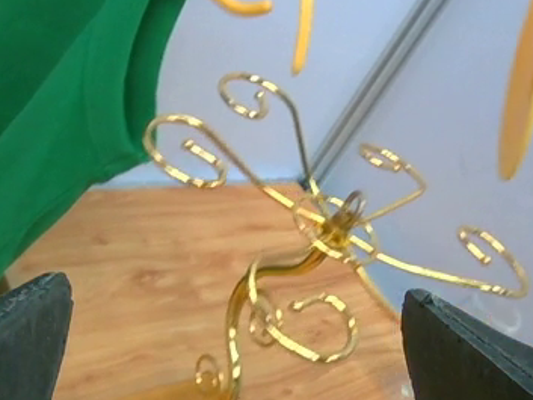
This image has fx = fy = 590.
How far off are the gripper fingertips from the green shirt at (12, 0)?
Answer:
roughly 29.8 centimetres
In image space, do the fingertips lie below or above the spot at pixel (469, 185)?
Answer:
below
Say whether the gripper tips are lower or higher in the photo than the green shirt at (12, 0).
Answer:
lower
